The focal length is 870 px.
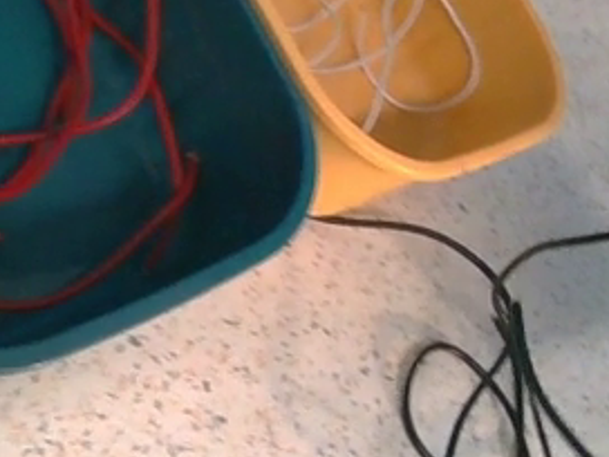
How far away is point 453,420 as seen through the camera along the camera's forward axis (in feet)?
1.168

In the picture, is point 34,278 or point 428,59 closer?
point 34,278

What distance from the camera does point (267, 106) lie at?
27.6cm

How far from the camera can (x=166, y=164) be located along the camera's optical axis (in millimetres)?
301

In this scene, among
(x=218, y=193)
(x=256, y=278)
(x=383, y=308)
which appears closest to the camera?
(x=218, y=193)

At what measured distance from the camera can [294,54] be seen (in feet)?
0.898

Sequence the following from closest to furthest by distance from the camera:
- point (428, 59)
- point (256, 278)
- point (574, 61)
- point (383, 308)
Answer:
point (256, 278) < point (383, 308) < point (428, 59) < point (574, 61)

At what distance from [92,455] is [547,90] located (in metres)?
0.238

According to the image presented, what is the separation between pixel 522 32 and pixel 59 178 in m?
0.217

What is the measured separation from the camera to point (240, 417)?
0.294 metres

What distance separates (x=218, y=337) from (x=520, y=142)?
136 millimetres

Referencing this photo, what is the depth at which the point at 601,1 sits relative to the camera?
593 mm

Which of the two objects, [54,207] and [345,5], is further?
[345,5]

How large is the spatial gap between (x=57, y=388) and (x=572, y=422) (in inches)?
9.40

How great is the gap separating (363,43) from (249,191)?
0.155 meters

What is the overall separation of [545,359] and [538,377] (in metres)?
0.012

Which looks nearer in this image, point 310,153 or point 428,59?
point 310,153

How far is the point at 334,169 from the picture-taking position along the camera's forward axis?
29.4cm

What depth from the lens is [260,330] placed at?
12.36 inches

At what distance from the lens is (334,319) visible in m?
0.337

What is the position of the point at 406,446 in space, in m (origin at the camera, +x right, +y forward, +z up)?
(0.036, 0.335, -0.080)

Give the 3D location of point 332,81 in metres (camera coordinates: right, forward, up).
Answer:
(0.012, 0.384, 0.064)

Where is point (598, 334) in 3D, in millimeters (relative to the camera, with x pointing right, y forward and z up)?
(137, 439, -50)
